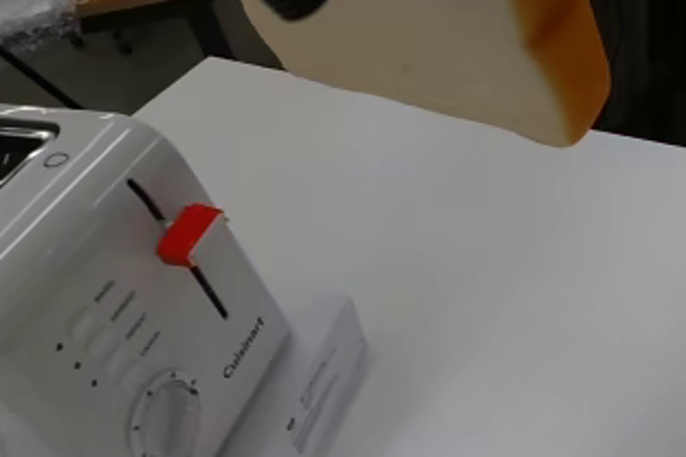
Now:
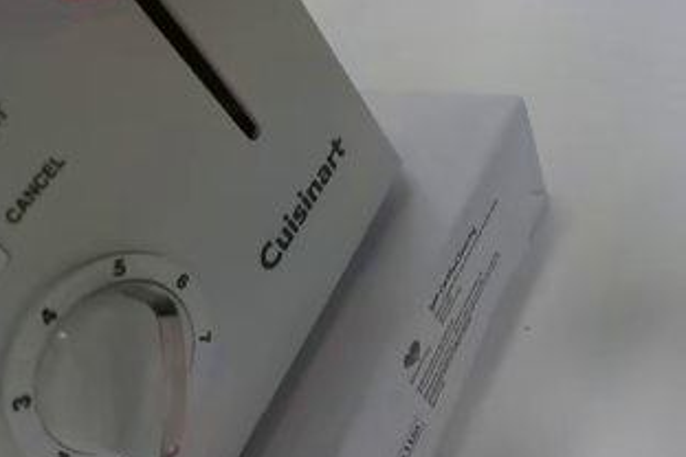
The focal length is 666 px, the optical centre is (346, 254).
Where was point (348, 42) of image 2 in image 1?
[243, 231]
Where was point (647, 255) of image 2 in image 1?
[395, 365]
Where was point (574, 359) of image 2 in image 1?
[358, 417]
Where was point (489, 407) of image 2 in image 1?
[315, 443]
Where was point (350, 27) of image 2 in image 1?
[245, 221]
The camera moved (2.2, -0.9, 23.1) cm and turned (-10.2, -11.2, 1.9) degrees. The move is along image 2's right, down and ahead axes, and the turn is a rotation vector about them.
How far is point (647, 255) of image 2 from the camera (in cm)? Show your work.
Same point in image 1: (395, 365)
Lens distortion: small
With the camera's turn undone = (395, 365) rotated by (10.2, 11.2, -1.9) degrees = (530, 243)
Shift in x = 530 − 647 = -117 px
Pixels from centre = 530 − 346 = 184 px
Depth = (focal length × move right − pixels from centre × move ahead) / shift = (666 × 2.2 − 184 × 23.1) / (-117) = (1465.2 − 4250.4) / (-117) = -2785.2 / (-117) = 23.8 cm
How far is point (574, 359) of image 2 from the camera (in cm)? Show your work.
Same point in image 1: (358, 417)
Lens distortion: small
With the camera's turn undone = (358, 417) rotated by (10.2, 11.2, -1.9) degrees = (492, 295)
Shift in x = 492 − 574 = -82 px
Pixels from centre = 492 − 346 = 146 px
Depth = (focal length × move right − pixels from centre × move ahead) / shift = (666 × 2.2 − 146 × 23.1) / (-82) = (1465.2 − 3372.6) / (-82) = -1907.4 / (-82) = 23.3 cm
